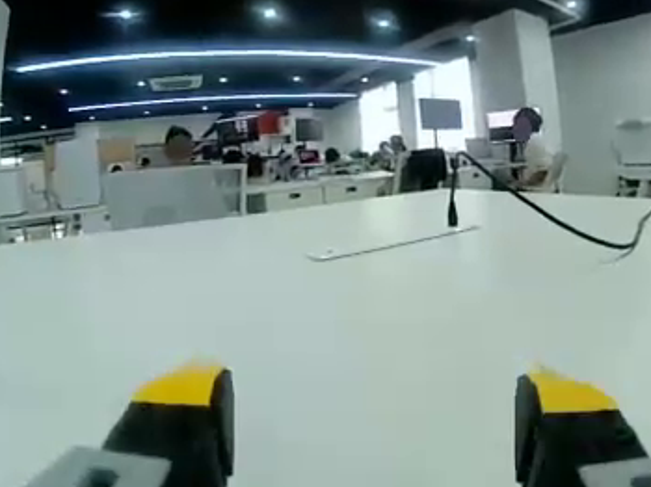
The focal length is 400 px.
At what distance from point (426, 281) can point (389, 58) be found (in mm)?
5721

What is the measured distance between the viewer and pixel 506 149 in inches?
142.35

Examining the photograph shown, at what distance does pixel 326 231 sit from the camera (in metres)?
0.728

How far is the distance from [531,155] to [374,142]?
3559 millimetres

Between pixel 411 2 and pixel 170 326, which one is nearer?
pixel 170 326

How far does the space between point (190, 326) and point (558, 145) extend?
15.692ft

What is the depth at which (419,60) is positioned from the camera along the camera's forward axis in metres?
5.516

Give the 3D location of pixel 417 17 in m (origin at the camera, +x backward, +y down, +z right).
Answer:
(-4.366, -2.898, 1.160)

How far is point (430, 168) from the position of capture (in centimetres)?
257.0

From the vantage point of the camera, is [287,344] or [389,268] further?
[389,268]

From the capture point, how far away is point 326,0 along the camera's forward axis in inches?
150.84

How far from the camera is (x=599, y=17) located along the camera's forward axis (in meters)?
3.548

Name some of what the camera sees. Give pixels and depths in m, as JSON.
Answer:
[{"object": "glossy white rectangular desktop", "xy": [356, 341], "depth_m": 0.281}]

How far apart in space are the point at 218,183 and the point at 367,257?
903 millimetres

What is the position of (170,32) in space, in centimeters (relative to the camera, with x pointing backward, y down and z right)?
(-406.3, -250.0, -199.2)

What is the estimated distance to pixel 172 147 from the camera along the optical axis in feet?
10.413

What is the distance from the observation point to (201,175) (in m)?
1.250

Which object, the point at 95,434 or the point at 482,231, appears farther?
the point at 482,231
